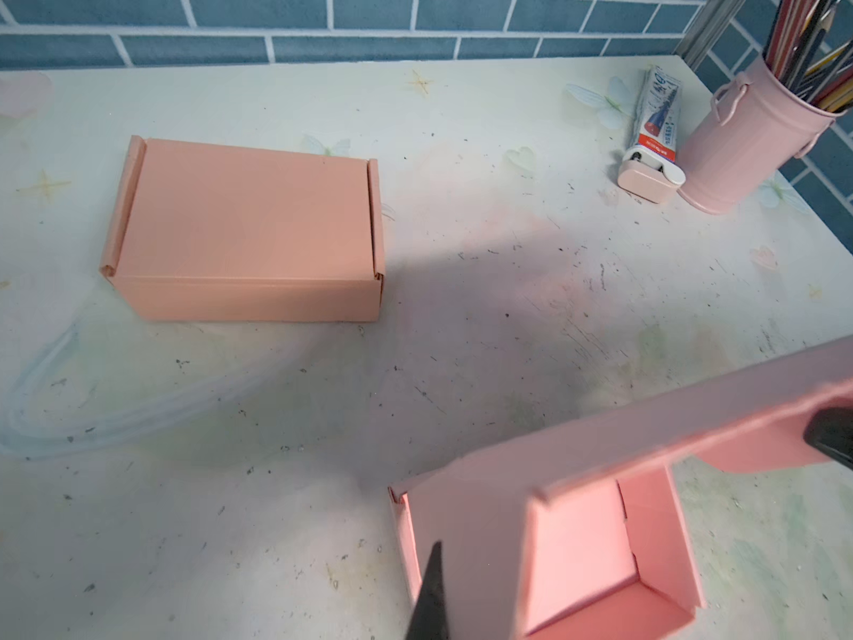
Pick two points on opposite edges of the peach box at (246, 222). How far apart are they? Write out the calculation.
True size ≈ 11.4 cm
Edge pixels: (237, 320), (254, 148)
Size in the image = √((254 − 237)² + (320 − 148)²) = 173 px
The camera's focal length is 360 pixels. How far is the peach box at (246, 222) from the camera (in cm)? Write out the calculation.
Distance from the camera = focal length × true size / size in the image = 360 × 11.4 / 173 = 23.7 cm
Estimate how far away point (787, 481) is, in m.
0.300
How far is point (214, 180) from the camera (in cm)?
23.7
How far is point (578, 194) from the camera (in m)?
0.382
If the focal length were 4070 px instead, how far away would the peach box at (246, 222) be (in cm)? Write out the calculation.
Distance from the camera = focal length × true size / size in the image = 4070 × 11.4 / 173 = 268.2 cm
